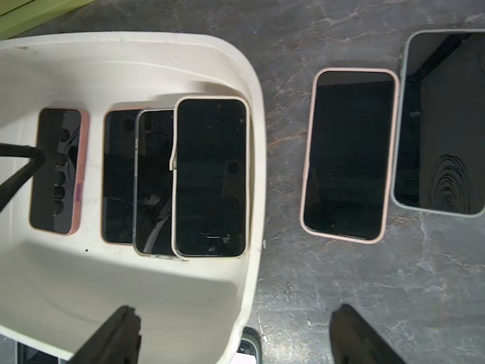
[INFO] the pink-cased phone near 58,170 offset from gripper (L/R): 22.8 cm to the left
[INFO] the pink-cased phone near 58,170 depth estimate: 34.9 cm
